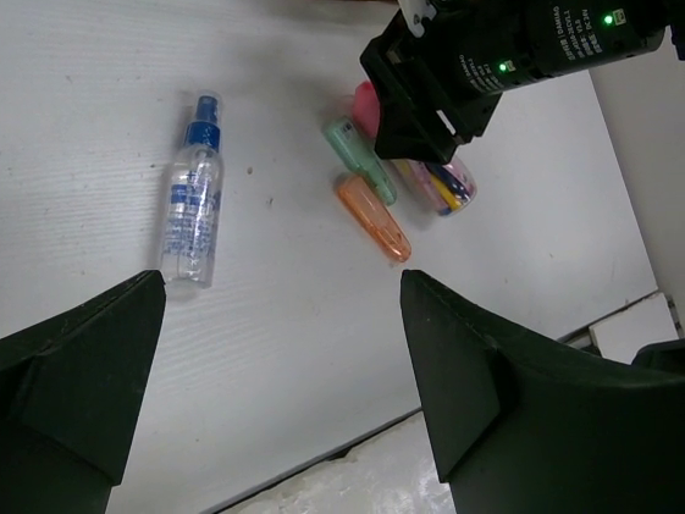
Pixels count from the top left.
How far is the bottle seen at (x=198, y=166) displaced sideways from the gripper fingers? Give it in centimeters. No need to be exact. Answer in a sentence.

Lining my fingers up with the bottle seen at (x=198, y=166) takes a sideways move of 6cm to the left.

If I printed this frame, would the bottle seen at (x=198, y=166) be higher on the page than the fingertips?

Yes.

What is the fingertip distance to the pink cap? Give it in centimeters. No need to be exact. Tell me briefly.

The pink cap lies roughly 28cm from the fingertips.

